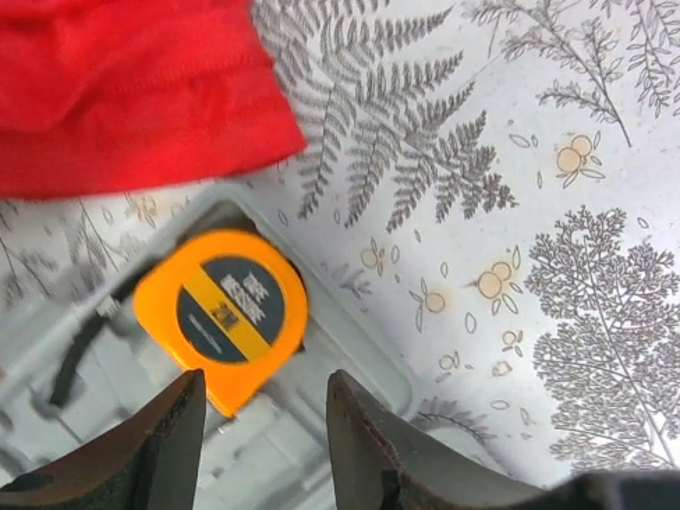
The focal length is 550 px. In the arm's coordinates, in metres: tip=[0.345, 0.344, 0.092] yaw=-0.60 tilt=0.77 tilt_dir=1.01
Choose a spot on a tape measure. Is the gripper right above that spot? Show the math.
Tape measure: pixel (223, 303)
Where the gripper would land: (270, 350)
Error right in the image ≈ -0.017 m
Error up in the image ≈ 0.018 m
Image right, in the arm's axes = (cos(yaw), sin(yaw)) = (cos(-0.60), sin(-0.60)) = (0.825, -0.565)
Image up, in the arm's axes = (-sin(yaw), cos(yaw)) = (0.565, 0.825)
Move = error right × image right + error up × image up = -0.017 × (0.825, -0.565) + 0.018 × (0.565, 0.825) = (-0.004, 0.024) m
Goal = tip + move = (0.345, 0.344) + (-0.004, 0.024) = (0.341, 0.368) m
Length of the move = √((-0.004)² + 0.024²) = 0.024 m
Lined up (within 0.02 m)? 0.024 ≥ 0.02, so no
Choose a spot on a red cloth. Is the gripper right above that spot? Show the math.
Red cloth: pixel (18, 84)
Where the gripper would land: (270, 350)
Error right in the image ≈ -0.096 m
Error up in the image ≈ 0.100 m
Image right, in the arm's axes = (cos(yaw), sin(yaw)) = (cos(-0.60), sin(-0.60)) = (0.825, -0.565)
Image up, in the arm's axes = (-sin(yaw), cos(yaw)) = (0.565, 0.825)
Move = error right × image right + error up × image up = -0.096 × (0.825, -0.565) + 0.100 × (0.565, 0.825) = (-0.023, 0.137) m
Goal = tip + move = (0.345, 0.344) + (-0.023, 0.137) = (0.322, 0.481) m
Length of the move = √((-0.023)² + 0.137²) = 0.139 m
Lined up (within 0.02 m)? 0.139 ≥ 0.02, so no
